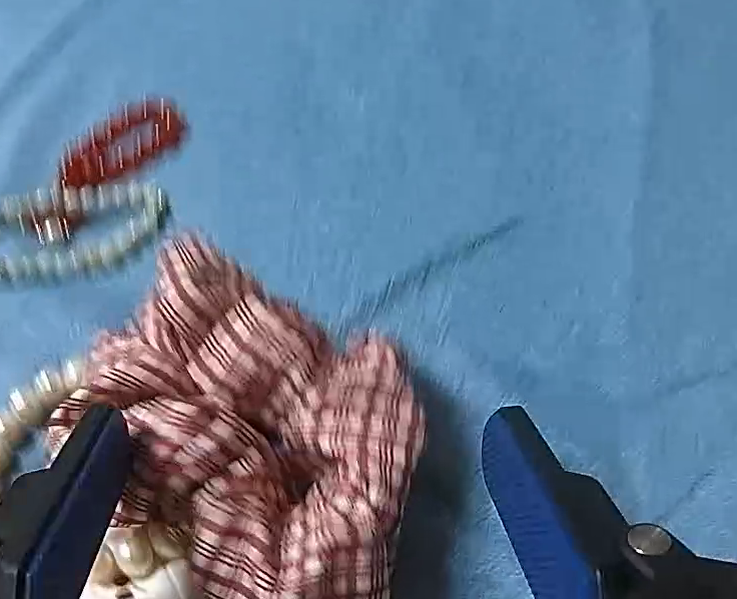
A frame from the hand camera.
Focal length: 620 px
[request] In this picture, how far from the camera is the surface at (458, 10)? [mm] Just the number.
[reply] 250
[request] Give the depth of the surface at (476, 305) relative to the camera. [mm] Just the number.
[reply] 172
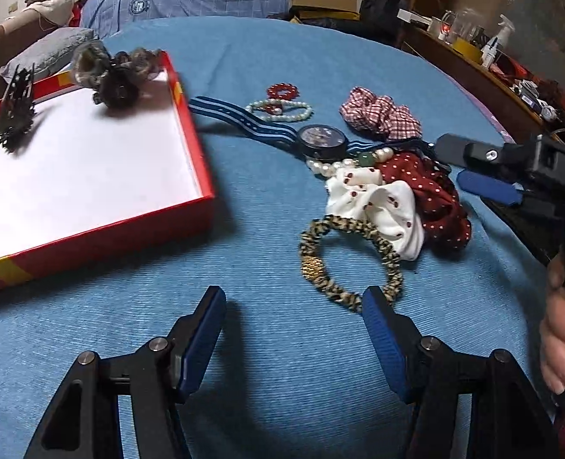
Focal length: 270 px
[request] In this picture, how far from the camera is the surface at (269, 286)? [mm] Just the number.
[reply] 140
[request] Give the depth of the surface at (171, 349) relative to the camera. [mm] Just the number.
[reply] 73
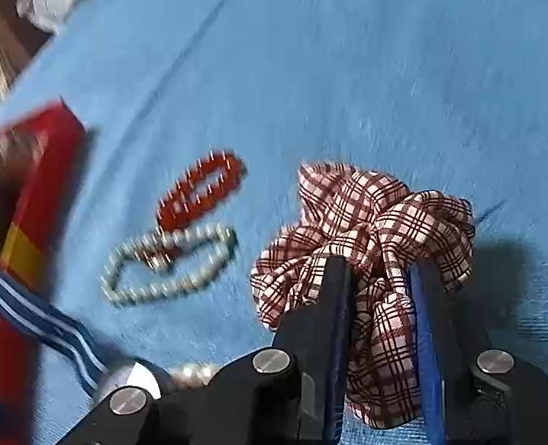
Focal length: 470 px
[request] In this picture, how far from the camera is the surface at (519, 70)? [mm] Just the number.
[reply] 188
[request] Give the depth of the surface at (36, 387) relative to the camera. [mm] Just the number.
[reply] 219
